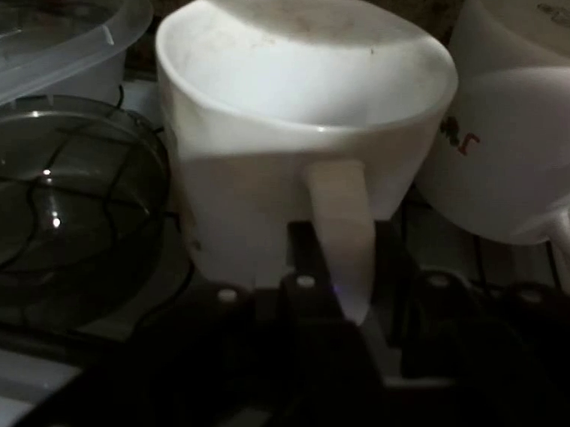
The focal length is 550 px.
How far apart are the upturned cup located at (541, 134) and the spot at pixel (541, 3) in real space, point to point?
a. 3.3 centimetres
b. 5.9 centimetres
b
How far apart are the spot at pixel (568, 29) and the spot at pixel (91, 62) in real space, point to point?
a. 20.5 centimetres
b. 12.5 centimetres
a
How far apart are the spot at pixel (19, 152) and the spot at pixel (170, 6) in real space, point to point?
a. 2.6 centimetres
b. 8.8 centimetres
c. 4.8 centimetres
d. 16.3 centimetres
d
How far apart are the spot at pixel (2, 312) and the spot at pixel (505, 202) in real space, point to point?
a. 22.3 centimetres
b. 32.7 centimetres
a
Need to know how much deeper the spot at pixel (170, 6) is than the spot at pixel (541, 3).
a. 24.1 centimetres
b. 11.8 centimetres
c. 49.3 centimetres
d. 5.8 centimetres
b
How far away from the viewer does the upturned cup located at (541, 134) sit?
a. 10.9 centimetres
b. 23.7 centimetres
b
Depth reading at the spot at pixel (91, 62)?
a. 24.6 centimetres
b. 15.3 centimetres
a
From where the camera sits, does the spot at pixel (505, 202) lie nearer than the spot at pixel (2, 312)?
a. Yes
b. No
b
